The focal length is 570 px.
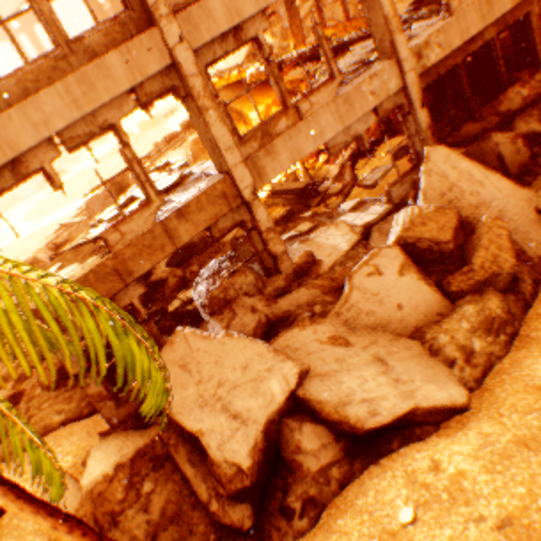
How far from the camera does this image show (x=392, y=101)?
44.9 ft

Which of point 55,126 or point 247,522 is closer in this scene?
point 247,522

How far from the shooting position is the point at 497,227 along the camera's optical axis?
11213 mm

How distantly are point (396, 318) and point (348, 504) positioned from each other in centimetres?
375

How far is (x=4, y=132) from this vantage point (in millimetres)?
9045

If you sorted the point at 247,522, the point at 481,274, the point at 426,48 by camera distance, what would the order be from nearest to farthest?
the point at 247,522
the point at 481,274
the point at 426,48

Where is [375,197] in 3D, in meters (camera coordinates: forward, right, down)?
(14.86, 2.60, -1.83)

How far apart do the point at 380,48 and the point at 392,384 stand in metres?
8.01

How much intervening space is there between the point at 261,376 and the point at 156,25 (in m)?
6.53

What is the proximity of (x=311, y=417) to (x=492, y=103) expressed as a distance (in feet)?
31.0

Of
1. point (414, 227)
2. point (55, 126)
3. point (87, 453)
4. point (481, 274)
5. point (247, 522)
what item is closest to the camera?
point (247, 522)

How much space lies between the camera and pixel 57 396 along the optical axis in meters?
14.6

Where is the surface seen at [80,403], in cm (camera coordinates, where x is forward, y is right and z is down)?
(1400, -488, 340)

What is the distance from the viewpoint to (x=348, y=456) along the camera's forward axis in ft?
30.3

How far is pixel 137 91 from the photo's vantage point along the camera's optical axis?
1029 centimetres

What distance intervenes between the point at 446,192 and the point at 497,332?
3725 mm

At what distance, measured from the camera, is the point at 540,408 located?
8.91 metres

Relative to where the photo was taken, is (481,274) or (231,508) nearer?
(231,508)

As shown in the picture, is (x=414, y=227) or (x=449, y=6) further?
(x=449, y=6)

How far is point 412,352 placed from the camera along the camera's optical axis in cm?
1044

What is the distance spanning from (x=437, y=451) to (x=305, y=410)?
214 centimetres

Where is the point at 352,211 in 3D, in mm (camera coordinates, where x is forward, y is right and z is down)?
(15000, 2043, -1492)

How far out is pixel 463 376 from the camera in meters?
9.79
